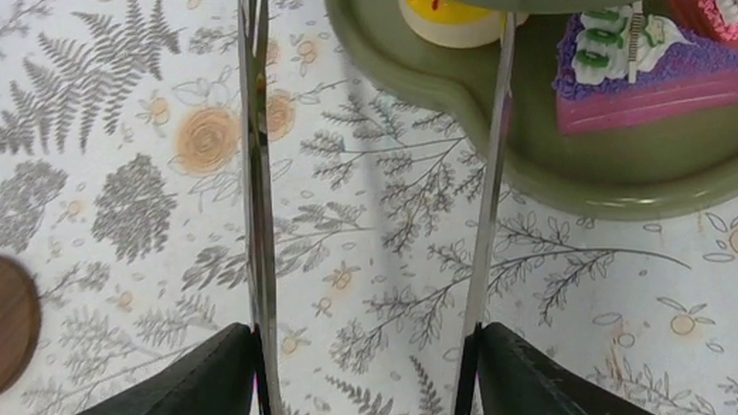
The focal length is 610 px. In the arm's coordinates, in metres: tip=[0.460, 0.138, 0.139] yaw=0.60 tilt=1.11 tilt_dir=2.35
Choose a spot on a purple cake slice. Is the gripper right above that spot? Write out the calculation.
Purple cake slice: pixel (694, 74)
Where the gripper would land: (473, 360)
Gap right in the picture: about 0.095 m
Gap up in the picture: about 0.105 m
Picture right, in the arm's axes = (cos(yaw), sin(yaw)) = (cos(0.60), sin(0.60)) = (0.825, 0.565)
Picture up, in the arm's axes = (-sin(yaw), cos(yaw)) = (-0.565, 0.825)
Move = gap right * picture right + gap up * picture up = 0.095 * (0.825, 0.565) + 0.105 * (-0.565, 0.825) = (0.019, 0.140) m
New position = tip + move = (0.460, 0.138) + (0.019, 0.140) = (0.479, 0.278) m
Distance to move = sqrt(0.019^2 + 0.140^2) = 0.141 m
Lined up (within 0.02 m)? 0.141 >= 0.02, so no
